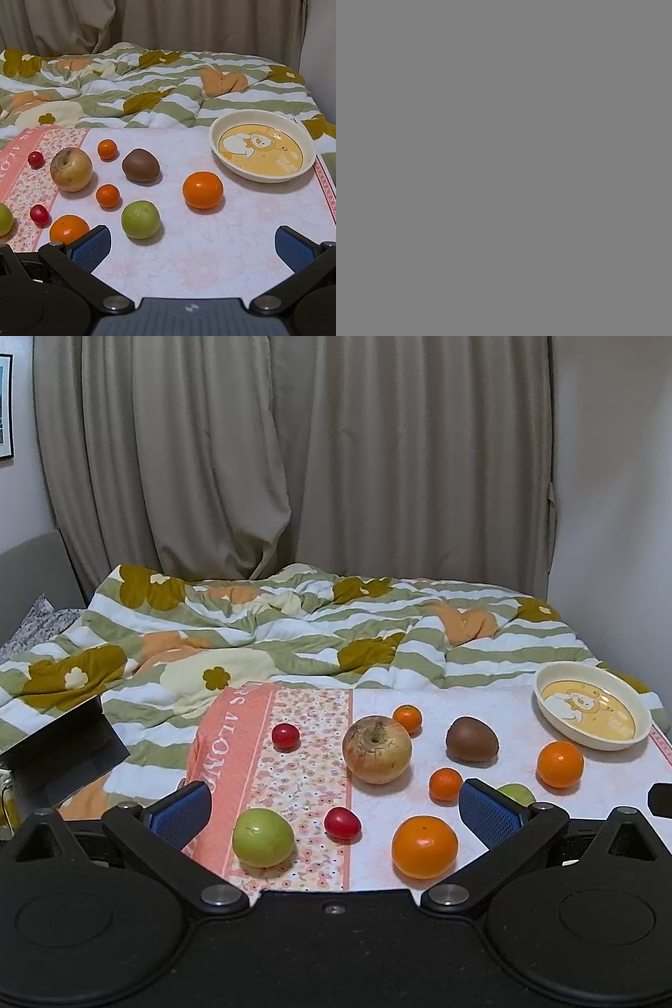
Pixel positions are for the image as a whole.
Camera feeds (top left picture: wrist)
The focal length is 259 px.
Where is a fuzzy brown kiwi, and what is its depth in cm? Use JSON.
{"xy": [141, 165], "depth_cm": 40.2}
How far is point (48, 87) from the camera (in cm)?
100.2
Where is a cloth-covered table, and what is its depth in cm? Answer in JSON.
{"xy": [222, 258], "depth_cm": 32.3}
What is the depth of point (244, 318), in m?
0.051
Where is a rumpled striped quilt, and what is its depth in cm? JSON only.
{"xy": [136, 92], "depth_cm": 102.0}
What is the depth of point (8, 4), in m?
1.059
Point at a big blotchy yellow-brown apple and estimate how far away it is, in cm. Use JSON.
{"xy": [71, 169], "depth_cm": 36.3}
